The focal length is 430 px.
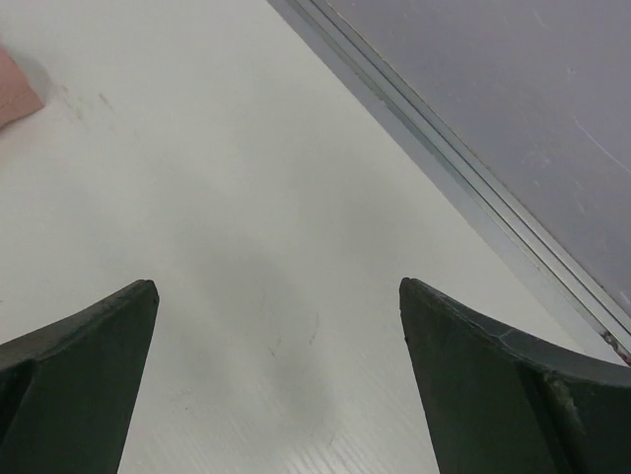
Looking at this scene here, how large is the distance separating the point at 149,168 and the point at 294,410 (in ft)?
0.562

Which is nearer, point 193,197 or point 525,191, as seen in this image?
point 193,197

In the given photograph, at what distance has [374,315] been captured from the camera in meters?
0.262

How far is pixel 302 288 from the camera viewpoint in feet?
0.846

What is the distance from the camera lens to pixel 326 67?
32.3 centimetres

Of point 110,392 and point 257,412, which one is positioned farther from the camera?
point 257,412

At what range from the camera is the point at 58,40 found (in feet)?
0.934

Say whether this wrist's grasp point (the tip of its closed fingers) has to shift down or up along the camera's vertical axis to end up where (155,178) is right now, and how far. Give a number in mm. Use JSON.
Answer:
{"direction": "up", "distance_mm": 55}

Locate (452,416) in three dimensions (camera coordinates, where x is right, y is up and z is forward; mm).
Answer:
(34, -44, 108)

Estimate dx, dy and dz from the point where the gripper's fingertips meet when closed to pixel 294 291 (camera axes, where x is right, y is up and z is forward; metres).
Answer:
(0.001, -0.016, 0.107)

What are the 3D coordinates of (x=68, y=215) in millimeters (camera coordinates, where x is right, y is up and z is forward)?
(-149, 13, 244)

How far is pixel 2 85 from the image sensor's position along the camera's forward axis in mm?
242

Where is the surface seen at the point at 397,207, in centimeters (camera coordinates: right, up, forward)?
(5.4, 1.9, 29.2)

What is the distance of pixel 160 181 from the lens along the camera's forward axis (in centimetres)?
26.4

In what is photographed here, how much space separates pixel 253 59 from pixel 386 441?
26.8 centimetres

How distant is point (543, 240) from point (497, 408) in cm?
29.2

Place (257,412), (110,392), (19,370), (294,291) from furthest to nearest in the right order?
(294,291)
(257,412)
(110,392)
(19,370)

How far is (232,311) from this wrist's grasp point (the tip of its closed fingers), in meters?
0.105

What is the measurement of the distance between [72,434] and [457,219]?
26.3cm

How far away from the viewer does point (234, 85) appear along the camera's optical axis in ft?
0.984

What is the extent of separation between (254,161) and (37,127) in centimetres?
14.1

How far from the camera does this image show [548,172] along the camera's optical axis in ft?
1.083

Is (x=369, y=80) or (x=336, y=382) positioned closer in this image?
(x=336, y=382)

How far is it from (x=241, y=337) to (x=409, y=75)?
26.2cm

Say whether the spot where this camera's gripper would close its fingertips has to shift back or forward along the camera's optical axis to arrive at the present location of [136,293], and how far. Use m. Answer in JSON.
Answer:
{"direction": "back", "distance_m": 0.025}

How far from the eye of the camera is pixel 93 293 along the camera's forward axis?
0.760 ft

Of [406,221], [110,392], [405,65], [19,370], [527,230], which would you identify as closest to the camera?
[19,370]
